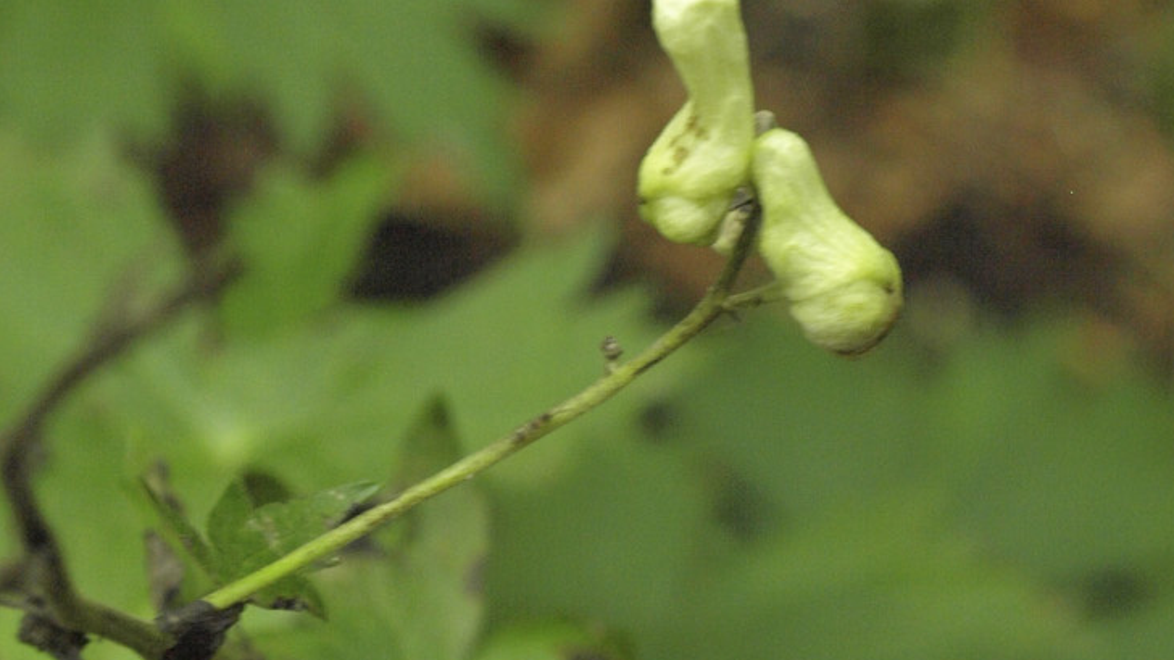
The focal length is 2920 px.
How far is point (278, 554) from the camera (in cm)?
18.9
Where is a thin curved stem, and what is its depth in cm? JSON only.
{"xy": [510, 439], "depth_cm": 18.4}
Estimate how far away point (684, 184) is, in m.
0.191
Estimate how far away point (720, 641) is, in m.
0.310
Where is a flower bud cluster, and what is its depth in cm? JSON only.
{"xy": [763, 168], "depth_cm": 19.1}
